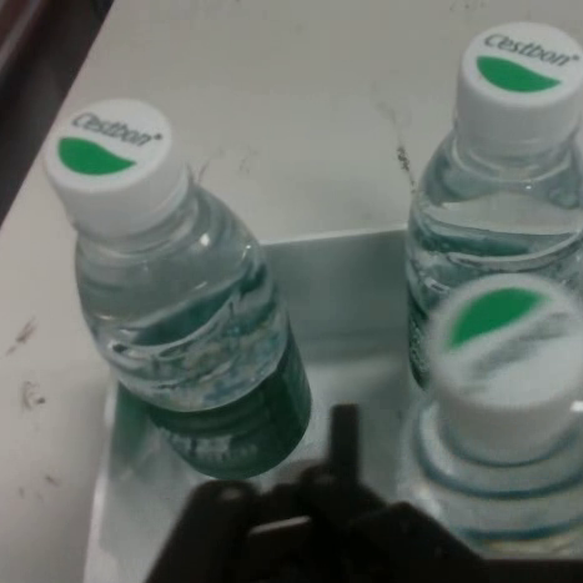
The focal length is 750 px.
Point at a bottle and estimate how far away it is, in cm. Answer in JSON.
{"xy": [187, 321], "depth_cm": 21.6}
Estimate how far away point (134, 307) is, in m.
0.210
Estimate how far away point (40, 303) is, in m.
0.394
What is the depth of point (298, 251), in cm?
30.5
